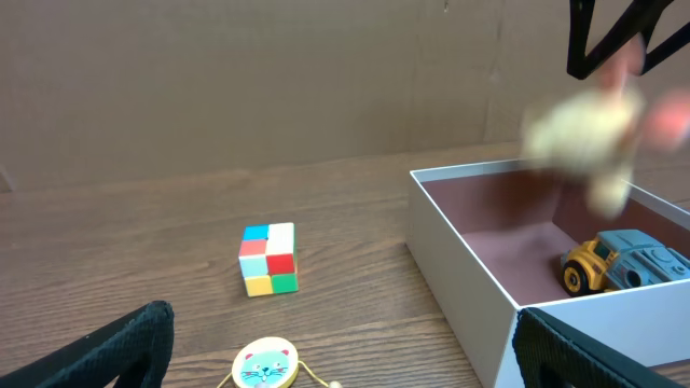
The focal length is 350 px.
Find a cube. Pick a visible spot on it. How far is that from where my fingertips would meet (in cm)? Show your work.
Where the fingertips would meet: pixel (342, 319), depth ≈ 9.5 cm
Cube: pixel (266, 247), depth ≈ 32.5 cm
Ahead = object depth - fingertip depth = 32.5 - 9.5 = 23.0 cm
Right of the fingertips ≈ -7.2 cm
Down from the fingertips ≈ 1.4 cm
Straight-line distance = √(ahead² + right² + down²) = √(23.0² + (-7.2)² + 1.4²) = 24.1 cm
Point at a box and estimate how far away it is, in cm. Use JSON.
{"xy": [499, 217], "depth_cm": 41.2}
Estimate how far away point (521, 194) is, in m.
0.401
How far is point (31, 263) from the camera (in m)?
0.396
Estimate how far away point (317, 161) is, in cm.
61.9
